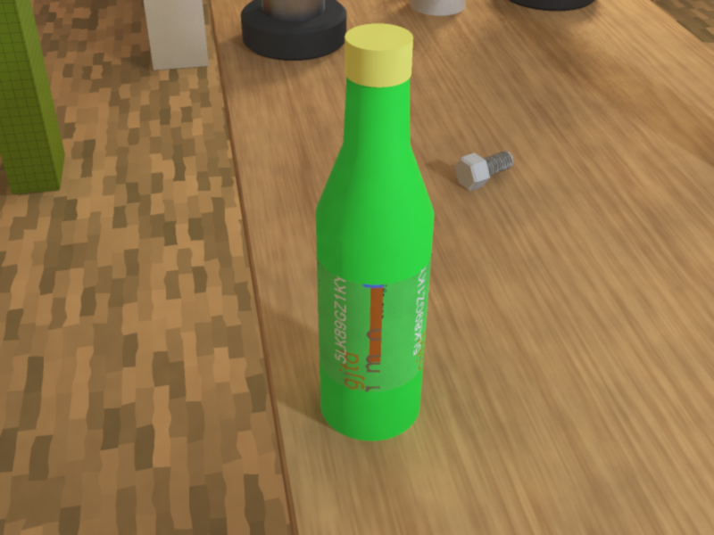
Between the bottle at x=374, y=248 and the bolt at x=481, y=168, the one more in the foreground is the bottle.
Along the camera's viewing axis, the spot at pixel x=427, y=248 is 44 cm out.
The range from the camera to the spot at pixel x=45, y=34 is 251 cm.
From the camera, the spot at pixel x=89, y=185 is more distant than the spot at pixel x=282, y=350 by 131 cm.
